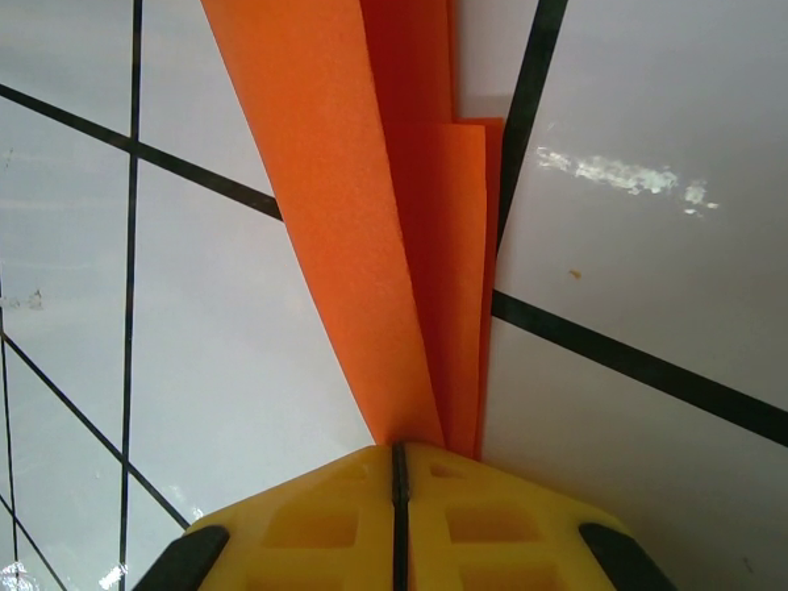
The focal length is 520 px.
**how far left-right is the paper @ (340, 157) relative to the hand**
Left by 0.4 inches

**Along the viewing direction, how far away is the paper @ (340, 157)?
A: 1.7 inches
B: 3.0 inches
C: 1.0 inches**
B

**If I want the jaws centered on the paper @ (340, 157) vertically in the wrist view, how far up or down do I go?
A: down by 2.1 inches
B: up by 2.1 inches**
B

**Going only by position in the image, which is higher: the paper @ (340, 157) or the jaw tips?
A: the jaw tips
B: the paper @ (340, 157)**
B

